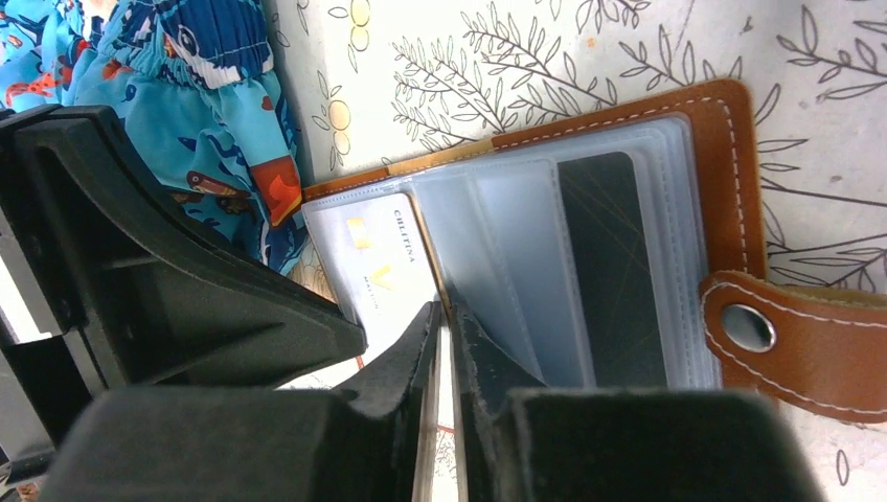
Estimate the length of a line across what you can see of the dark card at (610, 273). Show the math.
True size ≈ 1.8 cm
Edge pixels: (578, 279), (648, 267)
Size in the image = √((648 − 578)² + (279 − 267)²) = 71 px
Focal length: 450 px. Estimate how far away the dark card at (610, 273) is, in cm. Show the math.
Distance = focal length × true size ÷ size in the image = 450 × 1.8 ÷ 71 = 11.4 cm
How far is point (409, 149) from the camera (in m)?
0.15
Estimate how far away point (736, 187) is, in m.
0.09
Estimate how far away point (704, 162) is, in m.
0.09
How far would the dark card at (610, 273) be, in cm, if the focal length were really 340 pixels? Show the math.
Distance = focal length × true size ÷ size in the image = 340 × 1.8 ÷ 71 = 8.6 cm
